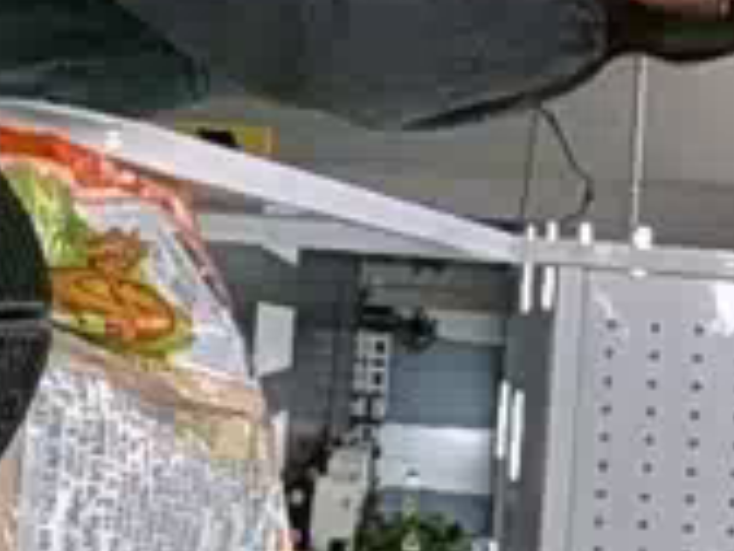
What's the distance from my viewpoint to point (666, 540)?
a. 1.40 m
b. 0.53 m
c. 0.86 m
d. 2.27 m
b

From this vantage point, how far off is point (640, 356)?
a. 0.27 m
b. 0.13 m
c. 0.54 m
c

What's the distance to point (329, 159) from the camera position?
a. 1.24 m
b. 0.69 m
c. 0.39 m
d. 2.22 m
d

How far away does point (229, 124) sit from the point where this was shot?
a. 2.24 m
b. 0.54 m
c. 0.87 m
d. 1.39 m
a

the depth at point (631, 94)?
a. 2.18 m
b. 1.45 m
a

Depth check: which is nearer the camera, point (439, 150) or point (583, 352)?
a. point (583, 352)
b. point (439, 150)
a

Length of the straight line joining point (439, 150) and point (631, 94)?
a. 0.98 m
b. 0.46 m
b

